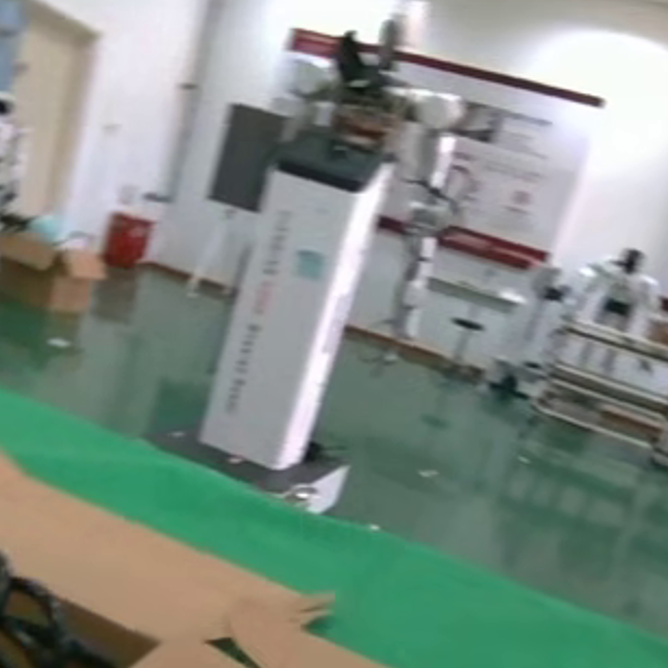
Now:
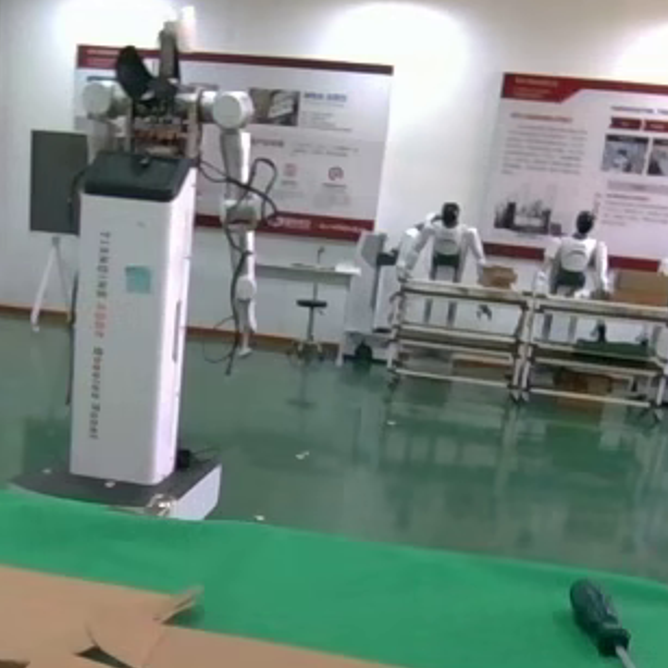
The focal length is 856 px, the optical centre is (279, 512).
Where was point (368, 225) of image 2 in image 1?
[543, 256]
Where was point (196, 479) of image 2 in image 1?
[320, 474]
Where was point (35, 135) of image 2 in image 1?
[233, 108]
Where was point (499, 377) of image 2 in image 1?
[645, 437]
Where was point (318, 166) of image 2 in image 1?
[505, 187]
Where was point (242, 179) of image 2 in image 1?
[434, 184]
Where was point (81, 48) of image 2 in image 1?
[294, 32]
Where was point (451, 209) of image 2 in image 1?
[633, 256]
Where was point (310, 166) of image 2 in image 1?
[496, 186]
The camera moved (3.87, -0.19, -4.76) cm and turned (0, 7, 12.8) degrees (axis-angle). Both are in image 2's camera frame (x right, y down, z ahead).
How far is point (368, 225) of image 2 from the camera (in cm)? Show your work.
In image 1: (543, 256)
Lens distortion: small
With the camera's turn undone = (543, 256) rotated by (0, -7, -12.8) degrees = (372, 223)
Parallax in x = 372 − 368 = 4 px, too small to triangulate
Depth by eye ≈ 635.5 cm
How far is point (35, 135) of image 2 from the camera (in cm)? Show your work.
In image 1: (233, 108)
Lens distortion: small
With the camera's turn undone = (233, 108) rotated by (0, -7, -12.8) degrees = (37, 132)
Parallax in y = 132 − 135 = -3 px, too small to triangulate
Depth by eye ≈ 621.9 cm
